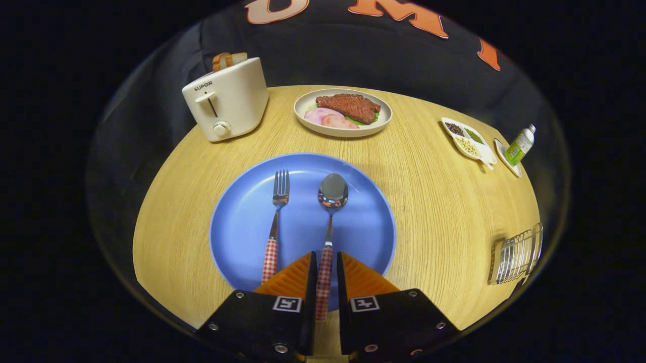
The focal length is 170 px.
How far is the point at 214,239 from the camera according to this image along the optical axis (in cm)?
14.2

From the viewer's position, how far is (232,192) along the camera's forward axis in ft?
0.59

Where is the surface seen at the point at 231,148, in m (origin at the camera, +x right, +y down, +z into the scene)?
(-0.181, -0.086, 0.268)

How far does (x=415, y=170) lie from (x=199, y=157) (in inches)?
16.01

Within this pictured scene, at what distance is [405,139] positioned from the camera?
0.28 m

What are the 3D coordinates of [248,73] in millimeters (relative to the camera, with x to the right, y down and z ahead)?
(-138, -231, 195)

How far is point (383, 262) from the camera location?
14.3 cm

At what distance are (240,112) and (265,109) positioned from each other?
14.8 cm

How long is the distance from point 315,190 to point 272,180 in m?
0.06

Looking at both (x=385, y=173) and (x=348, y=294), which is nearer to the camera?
(x=348, y=294)

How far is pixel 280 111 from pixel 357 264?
38.2cm

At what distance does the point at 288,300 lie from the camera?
65 millimetres

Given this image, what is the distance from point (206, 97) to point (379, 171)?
1.010ft

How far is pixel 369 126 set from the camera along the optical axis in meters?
0.30

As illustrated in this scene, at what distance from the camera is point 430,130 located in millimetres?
305

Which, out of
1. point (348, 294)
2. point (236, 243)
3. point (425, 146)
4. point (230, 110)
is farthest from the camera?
point (425, 146)

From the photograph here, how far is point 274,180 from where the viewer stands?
0.682 feet

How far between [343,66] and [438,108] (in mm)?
362

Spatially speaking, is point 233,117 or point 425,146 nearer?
point 233,117

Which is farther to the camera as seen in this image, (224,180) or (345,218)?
(224,180)

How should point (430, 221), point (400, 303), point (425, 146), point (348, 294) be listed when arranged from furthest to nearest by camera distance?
point (425, 146) > point (430, 221) > point (348, 294) > point (400, 303)

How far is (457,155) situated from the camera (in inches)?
10.36

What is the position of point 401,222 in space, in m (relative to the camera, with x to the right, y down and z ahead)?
(0.096, 0.050, 0.193)
